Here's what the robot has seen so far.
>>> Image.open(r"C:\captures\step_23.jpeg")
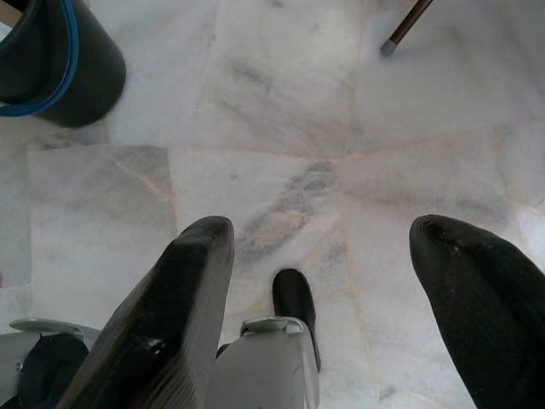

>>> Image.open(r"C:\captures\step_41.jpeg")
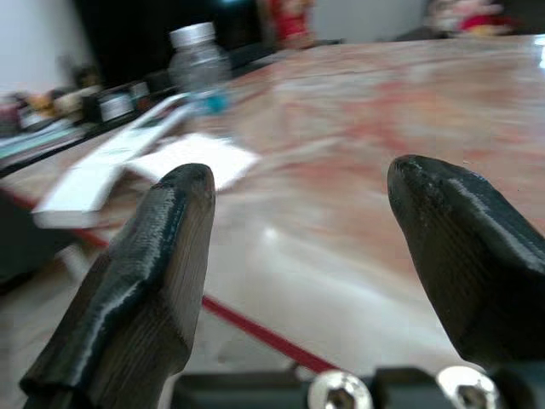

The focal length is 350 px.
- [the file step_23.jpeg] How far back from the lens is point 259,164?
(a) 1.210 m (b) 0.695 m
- b
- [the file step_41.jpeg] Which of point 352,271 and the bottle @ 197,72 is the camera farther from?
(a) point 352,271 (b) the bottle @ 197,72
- b
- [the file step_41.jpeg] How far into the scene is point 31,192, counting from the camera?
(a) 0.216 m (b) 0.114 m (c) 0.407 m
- c
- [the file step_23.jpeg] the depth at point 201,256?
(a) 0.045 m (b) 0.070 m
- b
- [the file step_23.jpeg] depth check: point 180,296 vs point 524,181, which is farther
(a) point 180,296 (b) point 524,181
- b
